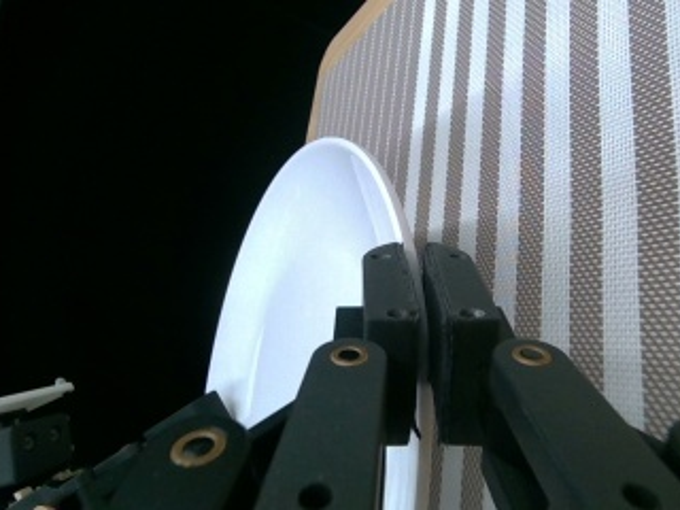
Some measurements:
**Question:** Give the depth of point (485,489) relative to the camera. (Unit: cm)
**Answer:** 15.8 cm

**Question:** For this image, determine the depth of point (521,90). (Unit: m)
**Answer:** 0.187 m

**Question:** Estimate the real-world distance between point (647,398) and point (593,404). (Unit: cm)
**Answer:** 8.2 cm

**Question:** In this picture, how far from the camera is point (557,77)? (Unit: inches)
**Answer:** 6.7 in

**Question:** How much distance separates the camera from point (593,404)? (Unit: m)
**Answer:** 0.055 m

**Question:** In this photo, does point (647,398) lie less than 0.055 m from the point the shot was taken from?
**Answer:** nope

